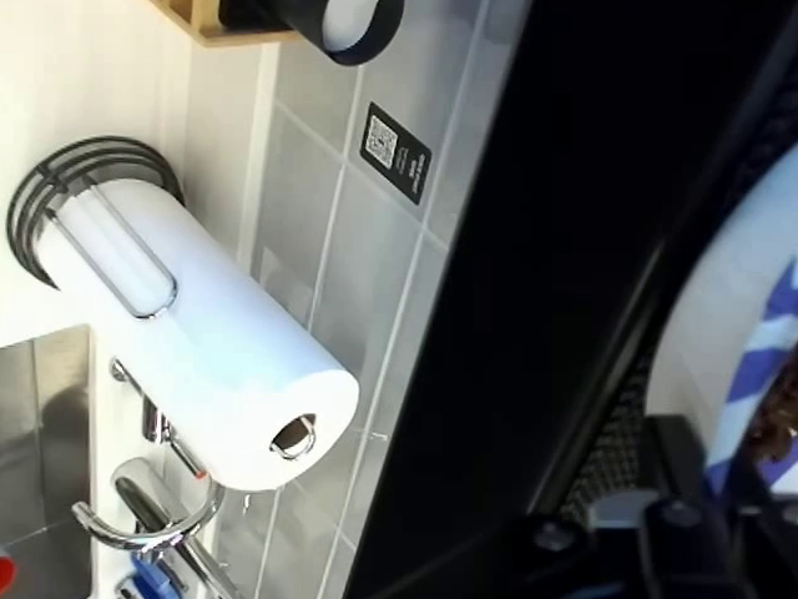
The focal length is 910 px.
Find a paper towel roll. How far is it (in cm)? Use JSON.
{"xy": [232, 368], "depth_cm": 72.1}
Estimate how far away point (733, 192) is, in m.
0.158
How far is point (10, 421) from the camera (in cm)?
123.9
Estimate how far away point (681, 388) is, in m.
0.162
